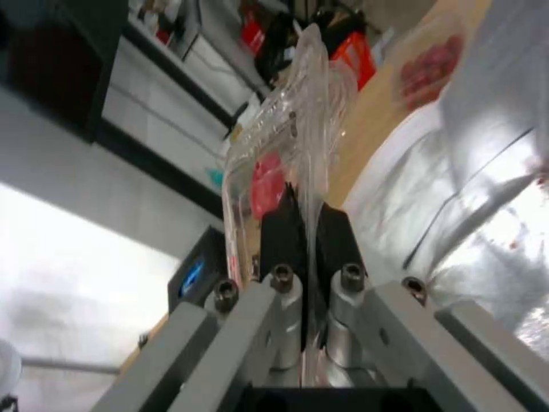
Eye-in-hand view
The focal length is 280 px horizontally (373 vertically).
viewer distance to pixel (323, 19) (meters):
1.949
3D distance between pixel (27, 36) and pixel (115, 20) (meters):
0.244
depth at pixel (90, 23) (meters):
0.629
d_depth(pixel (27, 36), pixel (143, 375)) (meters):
0.448
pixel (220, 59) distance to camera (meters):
1.654
